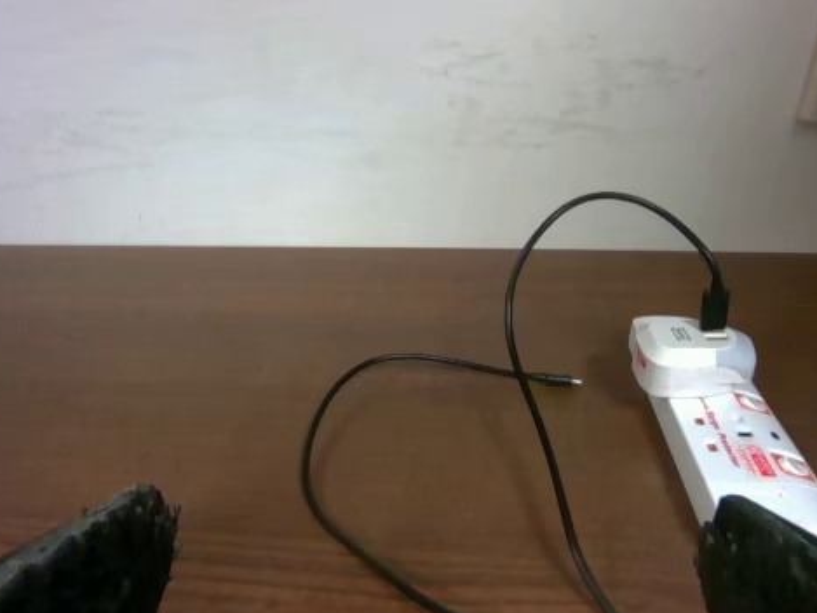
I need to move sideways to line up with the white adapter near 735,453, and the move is 16.2 cm to the right.
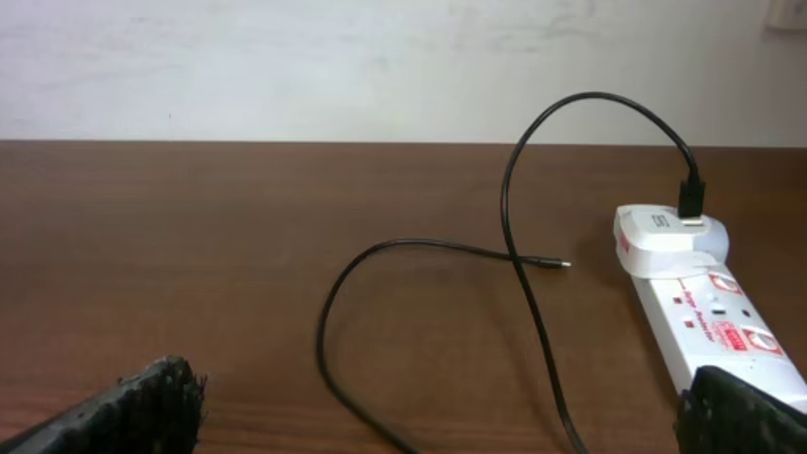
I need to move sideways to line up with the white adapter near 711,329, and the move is 16.2 cm to the right.
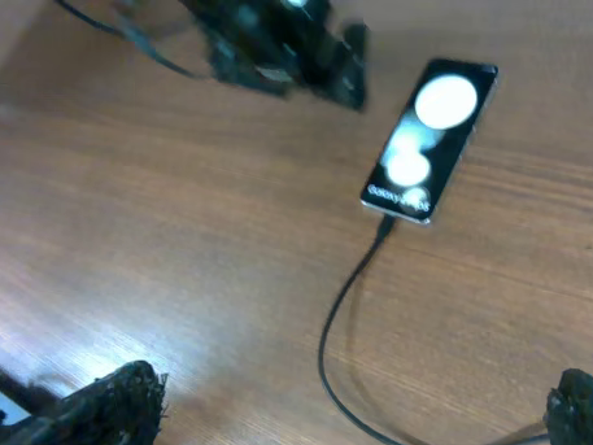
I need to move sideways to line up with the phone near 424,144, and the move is 5.7 cm to the right.
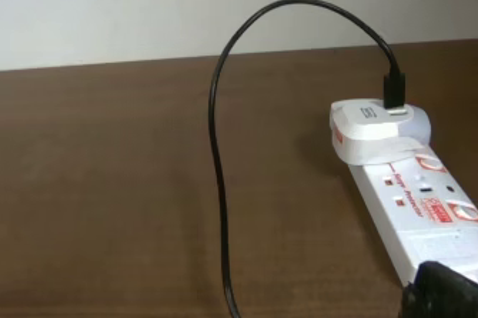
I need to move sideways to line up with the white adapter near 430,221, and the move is 15.4 cm to the right.
